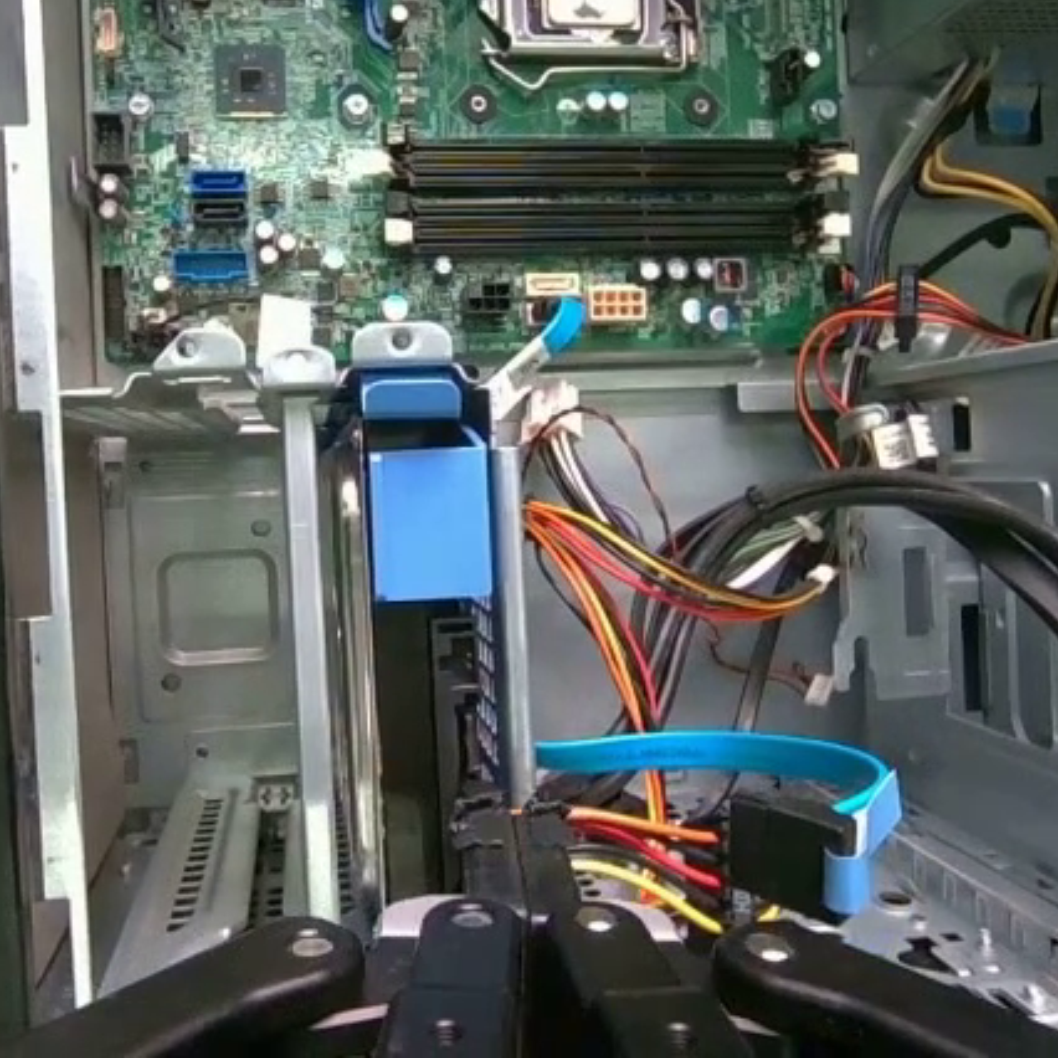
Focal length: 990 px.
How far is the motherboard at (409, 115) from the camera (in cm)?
32.4
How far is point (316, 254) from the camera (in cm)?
31.0
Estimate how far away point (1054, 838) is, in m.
0.255
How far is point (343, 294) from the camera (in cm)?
31.1
